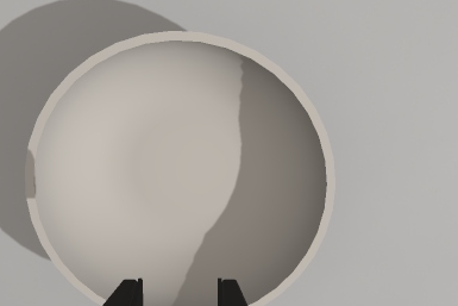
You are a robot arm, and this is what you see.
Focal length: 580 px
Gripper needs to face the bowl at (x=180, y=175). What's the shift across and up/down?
6 mm to the left / 7 mm up
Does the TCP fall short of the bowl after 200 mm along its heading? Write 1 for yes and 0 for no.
0
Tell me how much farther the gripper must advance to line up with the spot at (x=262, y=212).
around 82 mm
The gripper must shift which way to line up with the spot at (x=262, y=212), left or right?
right
